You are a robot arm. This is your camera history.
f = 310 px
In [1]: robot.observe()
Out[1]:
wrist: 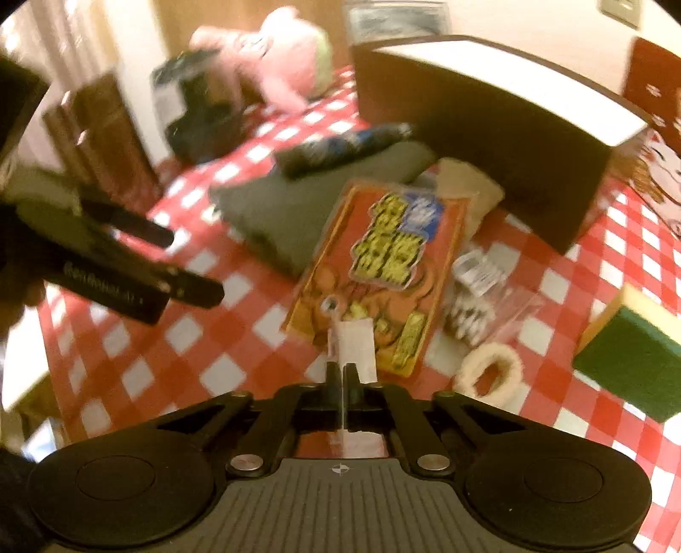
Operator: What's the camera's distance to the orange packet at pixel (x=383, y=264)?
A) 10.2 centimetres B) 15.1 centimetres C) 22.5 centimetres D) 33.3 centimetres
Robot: C
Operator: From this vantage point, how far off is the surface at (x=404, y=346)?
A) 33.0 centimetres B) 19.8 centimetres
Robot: B
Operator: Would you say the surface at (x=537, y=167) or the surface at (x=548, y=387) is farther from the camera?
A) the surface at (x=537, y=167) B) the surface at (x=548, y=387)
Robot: A
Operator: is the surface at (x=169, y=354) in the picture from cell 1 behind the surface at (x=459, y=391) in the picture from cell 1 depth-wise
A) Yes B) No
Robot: A
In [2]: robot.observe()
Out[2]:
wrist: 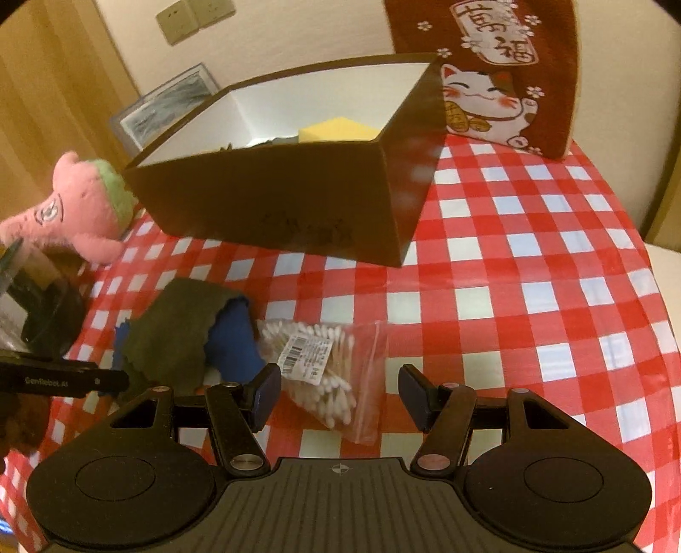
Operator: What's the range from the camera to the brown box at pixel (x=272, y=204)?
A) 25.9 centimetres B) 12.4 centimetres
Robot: A
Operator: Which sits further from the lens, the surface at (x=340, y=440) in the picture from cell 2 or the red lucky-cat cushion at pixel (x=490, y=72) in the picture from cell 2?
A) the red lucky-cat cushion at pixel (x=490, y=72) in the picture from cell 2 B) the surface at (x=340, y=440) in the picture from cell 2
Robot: A
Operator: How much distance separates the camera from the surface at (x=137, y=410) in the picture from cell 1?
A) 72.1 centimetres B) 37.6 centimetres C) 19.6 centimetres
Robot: C
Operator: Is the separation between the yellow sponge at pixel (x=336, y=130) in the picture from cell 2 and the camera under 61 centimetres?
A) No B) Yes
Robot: B
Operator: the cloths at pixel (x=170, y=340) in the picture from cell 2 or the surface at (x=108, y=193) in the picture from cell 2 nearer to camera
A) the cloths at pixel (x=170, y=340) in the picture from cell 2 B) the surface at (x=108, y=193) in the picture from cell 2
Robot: A
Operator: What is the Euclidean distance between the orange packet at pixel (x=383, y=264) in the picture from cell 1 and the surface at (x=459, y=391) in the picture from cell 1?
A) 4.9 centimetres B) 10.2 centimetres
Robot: B
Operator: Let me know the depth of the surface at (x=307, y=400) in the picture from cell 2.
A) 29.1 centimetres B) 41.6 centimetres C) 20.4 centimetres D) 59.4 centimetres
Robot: C
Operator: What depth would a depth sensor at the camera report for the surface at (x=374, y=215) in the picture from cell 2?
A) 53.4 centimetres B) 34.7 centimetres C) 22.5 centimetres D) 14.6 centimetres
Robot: C
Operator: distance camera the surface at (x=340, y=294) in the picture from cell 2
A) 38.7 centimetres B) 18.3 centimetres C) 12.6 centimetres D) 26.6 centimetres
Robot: D
